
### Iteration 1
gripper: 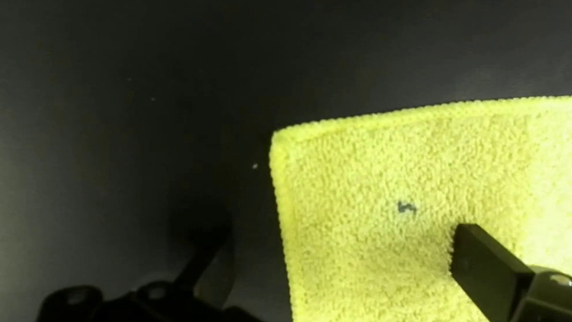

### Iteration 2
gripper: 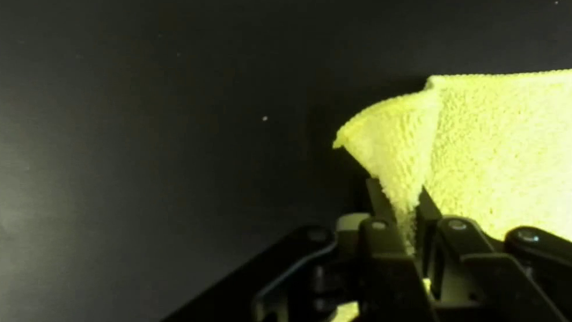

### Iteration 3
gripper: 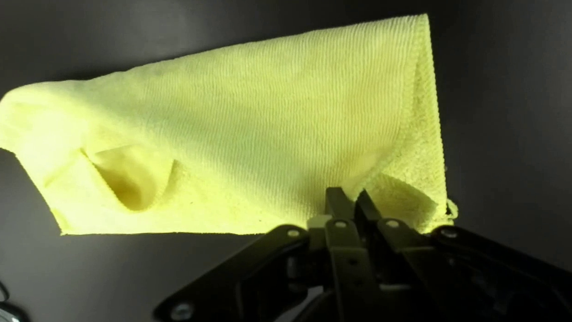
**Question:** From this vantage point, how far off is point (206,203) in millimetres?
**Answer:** Around 271 mm.

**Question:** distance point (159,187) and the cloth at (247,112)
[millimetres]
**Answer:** Around 113 mm.

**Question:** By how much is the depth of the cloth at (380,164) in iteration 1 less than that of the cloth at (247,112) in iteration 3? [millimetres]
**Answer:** 55 mm.

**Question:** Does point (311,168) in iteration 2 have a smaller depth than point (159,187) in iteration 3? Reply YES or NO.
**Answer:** YES.

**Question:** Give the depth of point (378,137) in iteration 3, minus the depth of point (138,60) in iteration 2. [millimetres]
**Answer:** 27 mm.

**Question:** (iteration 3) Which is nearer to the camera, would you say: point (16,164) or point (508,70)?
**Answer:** Point (508,70).

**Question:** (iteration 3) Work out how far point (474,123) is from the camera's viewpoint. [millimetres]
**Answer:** Around 192 mm.

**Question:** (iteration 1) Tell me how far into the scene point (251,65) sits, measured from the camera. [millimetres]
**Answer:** Around 144 mm.

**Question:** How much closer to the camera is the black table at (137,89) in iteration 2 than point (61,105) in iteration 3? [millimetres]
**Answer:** 75 mm.

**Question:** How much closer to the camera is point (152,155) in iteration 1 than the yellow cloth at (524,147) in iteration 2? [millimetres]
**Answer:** 25 mm.

